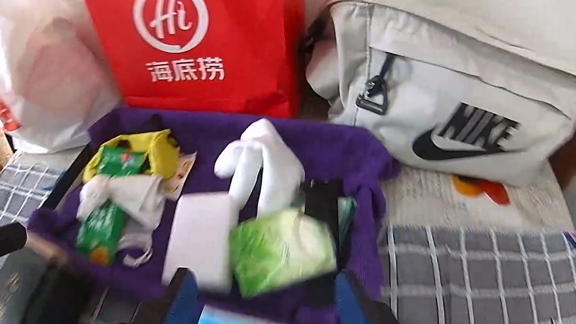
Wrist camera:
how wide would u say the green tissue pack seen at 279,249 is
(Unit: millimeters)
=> 55 millimeters
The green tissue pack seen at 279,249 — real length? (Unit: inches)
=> 3.1 inches
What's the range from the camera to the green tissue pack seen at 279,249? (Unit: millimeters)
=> 214 millimeters
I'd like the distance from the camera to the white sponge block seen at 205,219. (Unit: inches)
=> 9.4 inches
